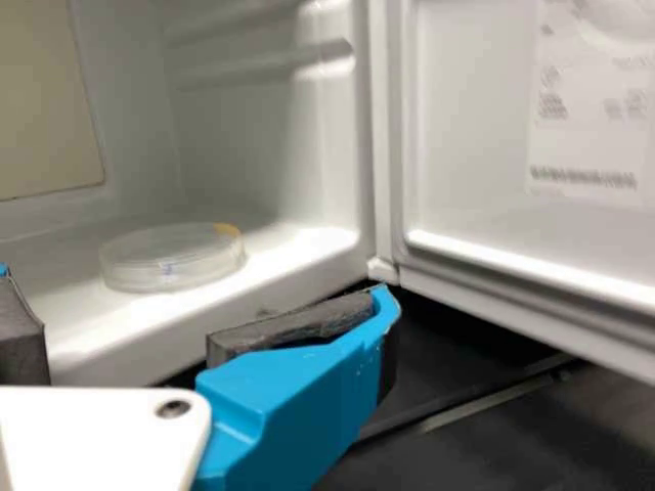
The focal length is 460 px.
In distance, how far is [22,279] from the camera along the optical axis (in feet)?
1.075

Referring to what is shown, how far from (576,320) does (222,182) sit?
350 mm

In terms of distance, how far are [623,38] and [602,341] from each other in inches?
5.49

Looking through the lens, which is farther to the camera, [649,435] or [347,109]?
[347,109]

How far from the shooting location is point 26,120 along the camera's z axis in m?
0.421

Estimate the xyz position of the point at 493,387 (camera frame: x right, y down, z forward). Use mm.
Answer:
(105, 90, 285)

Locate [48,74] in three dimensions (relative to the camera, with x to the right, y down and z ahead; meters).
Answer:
(-0.255, -0.156, 0.429)

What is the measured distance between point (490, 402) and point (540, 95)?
0.566 feet

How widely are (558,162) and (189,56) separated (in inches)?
14.51

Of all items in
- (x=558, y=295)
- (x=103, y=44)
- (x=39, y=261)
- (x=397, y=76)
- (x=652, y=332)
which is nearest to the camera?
(x=652, y=332)

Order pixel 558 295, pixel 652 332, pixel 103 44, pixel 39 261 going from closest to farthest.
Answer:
pixel 652 332 → pixel 558 295 → pixel 39 261 → pixel 103 44

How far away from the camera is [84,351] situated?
0.227 m

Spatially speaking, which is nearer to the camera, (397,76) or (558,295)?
(558,295)

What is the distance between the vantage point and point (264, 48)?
14.69 inches

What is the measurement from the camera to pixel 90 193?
1.543 feet

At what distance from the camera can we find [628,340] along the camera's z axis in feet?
0.716

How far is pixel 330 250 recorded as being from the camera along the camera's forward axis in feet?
1.128

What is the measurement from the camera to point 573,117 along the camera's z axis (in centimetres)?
21.4

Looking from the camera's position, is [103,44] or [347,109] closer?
[347,109]

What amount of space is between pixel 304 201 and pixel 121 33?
0.886 feet

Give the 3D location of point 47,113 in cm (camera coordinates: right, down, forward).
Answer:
(-25.8, -12.1, 43.3)

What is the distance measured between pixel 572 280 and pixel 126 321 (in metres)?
0.232

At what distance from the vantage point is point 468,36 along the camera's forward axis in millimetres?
249
